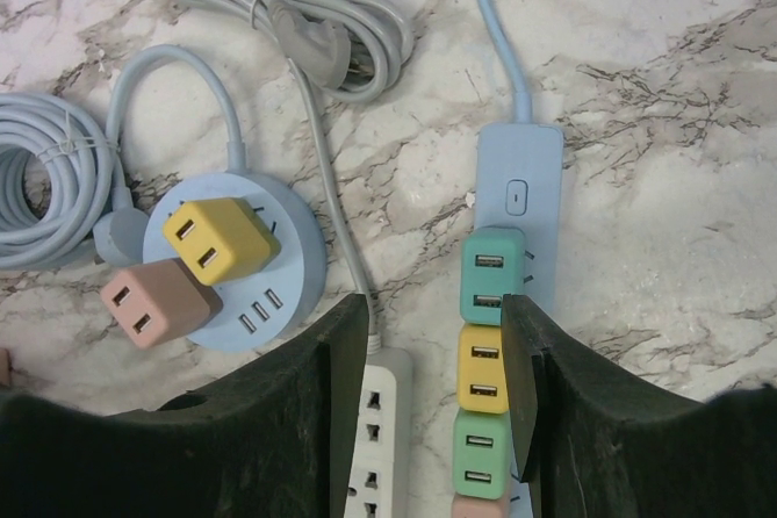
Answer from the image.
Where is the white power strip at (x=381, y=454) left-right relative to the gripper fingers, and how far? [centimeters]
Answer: 3.8 to the left
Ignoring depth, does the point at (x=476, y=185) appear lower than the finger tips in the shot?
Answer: no
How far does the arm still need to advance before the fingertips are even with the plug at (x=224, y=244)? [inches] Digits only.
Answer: 3.0
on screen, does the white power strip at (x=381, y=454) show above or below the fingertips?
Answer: below
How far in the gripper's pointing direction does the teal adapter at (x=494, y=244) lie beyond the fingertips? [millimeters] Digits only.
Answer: 59
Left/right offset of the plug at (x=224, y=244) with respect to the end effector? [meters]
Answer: 0.107 to the left
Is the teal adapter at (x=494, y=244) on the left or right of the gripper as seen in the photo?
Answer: right
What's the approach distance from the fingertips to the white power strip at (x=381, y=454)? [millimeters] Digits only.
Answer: 10
